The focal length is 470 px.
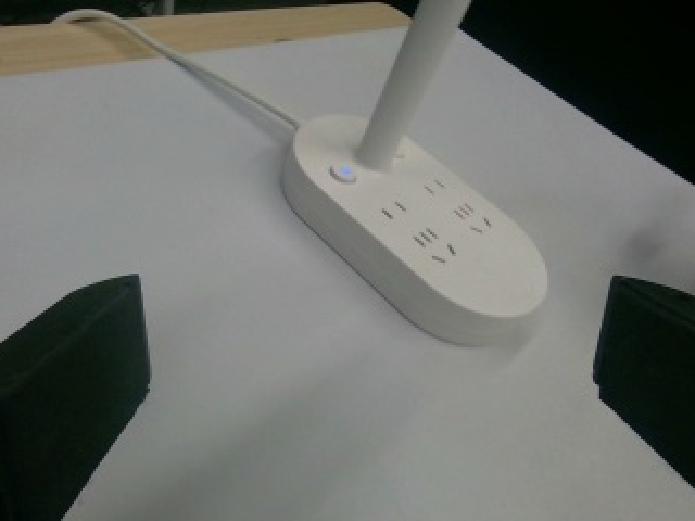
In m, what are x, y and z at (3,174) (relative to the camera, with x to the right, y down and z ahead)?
(-0.180, -0.045, 0.235)

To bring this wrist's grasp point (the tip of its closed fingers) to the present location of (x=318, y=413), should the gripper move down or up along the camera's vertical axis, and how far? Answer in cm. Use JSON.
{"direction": "down", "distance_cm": 6.2}

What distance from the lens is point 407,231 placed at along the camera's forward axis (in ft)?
0.865

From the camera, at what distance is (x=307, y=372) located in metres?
0.220

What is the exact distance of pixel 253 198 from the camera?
284 mm

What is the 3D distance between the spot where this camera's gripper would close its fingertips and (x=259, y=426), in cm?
11.3

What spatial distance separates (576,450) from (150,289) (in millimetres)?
227

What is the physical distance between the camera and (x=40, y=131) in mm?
264

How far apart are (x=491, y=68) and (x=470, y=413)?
1.501 feet

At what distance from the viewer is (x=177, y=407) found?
7.45 inches

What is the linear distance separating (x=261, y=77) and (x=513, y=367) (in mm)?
291

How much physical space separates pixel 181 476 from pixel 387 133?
20.1cm

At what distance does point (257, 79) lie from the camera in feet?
1.241

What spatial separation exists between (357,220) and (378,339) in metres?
0.065

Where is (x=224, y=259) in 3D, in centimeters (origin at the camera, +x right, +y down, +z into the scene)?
(-6.5, -0.1, 24.7)

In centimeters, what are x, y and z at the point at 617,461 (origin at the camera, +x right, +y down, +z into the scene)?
(13.9, 10.4, 24.8)

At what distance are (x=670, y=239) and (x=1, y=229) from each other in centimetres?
49.8

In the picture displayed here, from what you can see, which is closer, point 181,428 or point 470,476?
point 181,428

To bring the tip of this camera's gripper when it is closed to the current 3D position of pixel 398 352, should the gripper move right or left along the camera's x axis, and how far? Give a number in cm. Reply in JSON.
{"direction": "right", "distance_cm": 2.1}

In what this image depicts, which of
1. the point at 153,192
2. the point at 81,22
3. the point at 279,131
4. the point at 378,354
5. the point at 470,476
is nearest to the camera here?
the point at 470,476

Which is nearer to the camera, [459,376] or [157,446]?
[157,446]

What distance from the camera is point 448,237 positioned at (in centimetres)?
27.1

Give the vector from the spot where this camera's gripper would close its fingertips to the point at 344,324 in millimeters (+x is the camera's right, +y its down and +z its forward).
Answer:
(-7, 27, 132)

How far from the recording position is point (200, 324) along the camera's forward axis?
8.55 inches

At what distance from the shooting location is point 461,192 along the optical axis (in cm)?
30.7

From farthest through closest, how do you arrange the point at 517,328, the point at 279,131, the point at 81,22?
the point at 81,22, the point at 279,131, the point at 517,328

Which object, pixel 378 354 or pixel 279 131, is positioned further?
pixel 279 131
